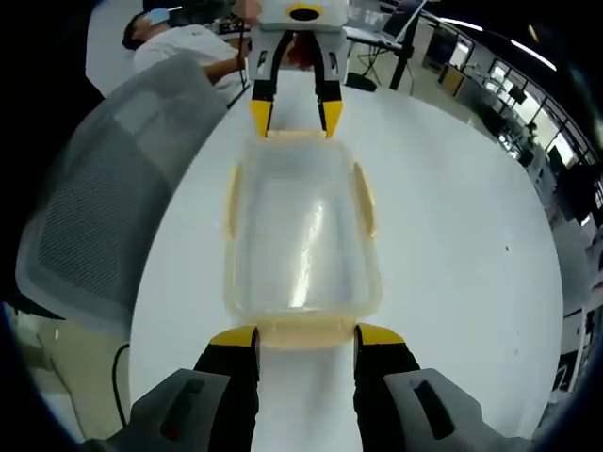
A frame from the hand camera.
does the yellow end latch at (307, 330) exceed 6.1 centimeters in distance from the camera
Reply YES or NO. YES
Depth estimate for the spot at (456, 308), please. About 19.2 centimeters.
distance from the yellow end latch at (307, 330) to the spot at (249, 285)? 8.5 centimeters
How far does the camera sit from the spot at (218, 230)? Looks like 21.8 centimeters.
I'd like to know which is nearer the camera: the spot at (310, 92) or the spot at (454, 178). The spot at (454, 178), it seems.
